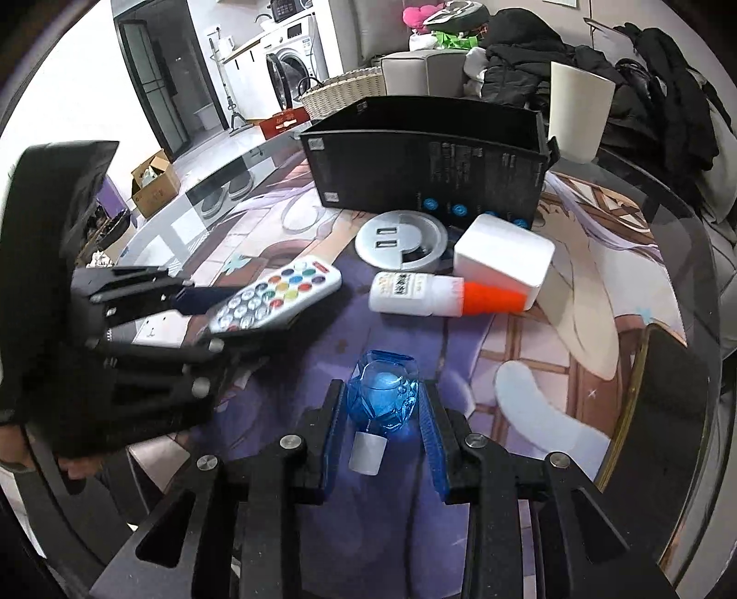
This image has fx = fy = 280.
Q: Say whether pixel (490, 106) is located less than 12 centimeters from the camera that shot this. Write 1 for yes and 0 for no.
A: 0
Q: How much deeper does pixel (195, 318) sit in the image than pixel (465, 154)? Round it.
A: ~4 centimeters.
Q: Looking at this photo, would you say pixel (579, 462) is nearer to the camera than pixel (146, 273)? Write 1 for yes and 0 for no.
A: 1
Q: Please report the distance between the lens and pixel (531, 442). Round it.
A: ~11 centimeters.
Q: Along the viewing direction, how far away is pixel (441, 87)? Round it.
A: ~64 centimeters.
